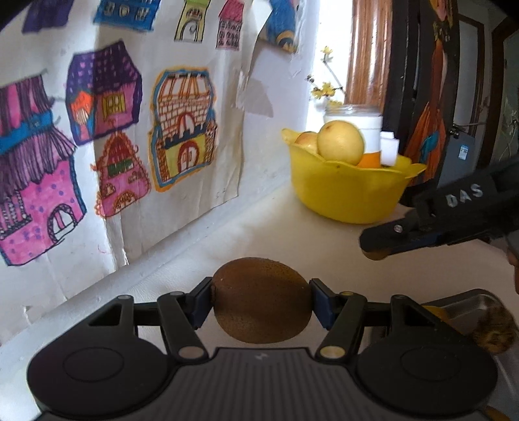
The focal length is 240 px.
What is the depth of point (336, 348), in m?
0.060
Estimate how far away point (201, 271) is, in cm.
22.3
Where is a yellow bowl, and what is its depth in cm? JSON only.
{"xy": [343, 192], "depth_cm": 27.6}
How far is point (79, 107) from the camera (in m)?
0.102
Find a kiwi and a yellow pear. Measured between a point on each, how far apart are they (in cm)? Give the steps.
Kiwi: at (262, 300), depth ≈ 11.8 cm
Yellow pear: at (339, 141), depth ≈ 23.5 cm
Gap in the image plane ≈ 15.1 cm
Depth gap = 23.5 - 11.8 = 11.7 cm
Distance = √(gap in the image plane² + depth gap²) = √(15.1² + 11.7²) = 19.1 cm
